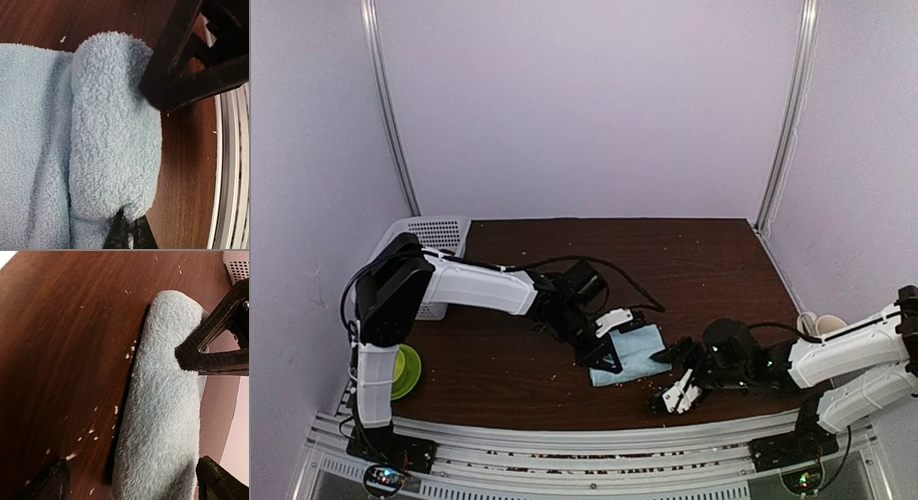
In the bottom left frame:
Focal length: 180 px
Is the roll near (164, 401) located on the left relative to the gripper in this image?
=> no
